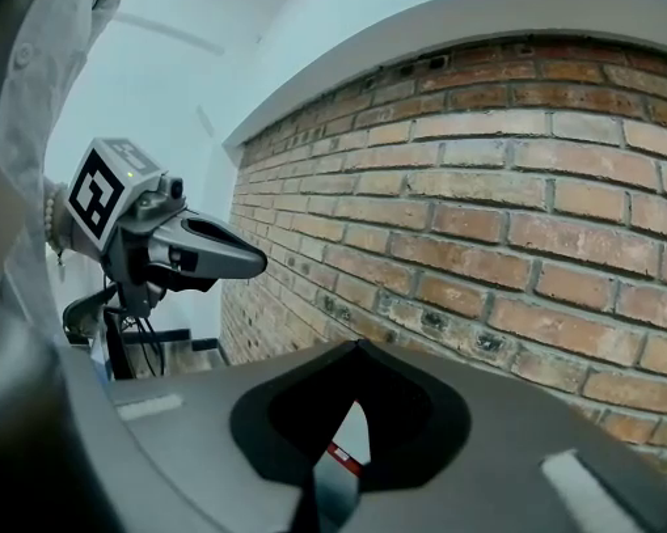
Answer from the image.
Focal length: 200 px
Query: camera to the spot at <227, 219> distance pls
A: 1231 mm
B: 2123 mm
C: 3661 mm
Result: A
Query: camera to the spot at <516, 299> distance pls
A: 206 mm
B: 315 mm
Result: A
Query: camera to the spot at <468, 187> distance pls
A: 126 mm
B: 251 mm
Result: B
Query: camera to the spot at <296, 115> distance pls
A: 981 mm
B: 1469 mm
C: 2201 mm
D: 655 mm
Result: D
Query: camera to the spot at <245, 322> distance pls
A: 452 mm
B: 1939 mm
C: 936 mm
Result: C
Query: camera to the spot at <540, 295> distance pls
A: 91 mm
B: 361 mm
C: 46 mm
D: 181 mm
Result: D
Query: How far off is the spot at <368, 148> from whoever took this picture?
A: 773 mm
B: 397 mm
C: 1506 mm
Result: B
